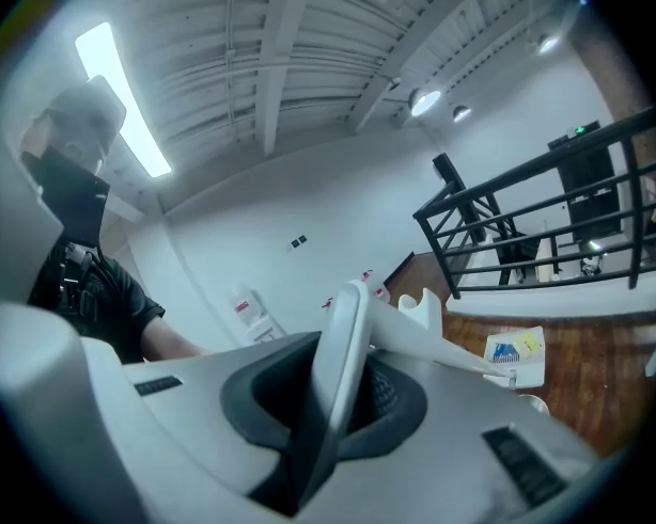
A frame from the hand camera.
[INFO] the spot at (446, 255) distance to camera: 1.1 meters
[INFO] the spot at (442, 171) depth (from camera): 1.5 meters
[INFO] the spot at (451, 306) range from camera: 1.2 meters
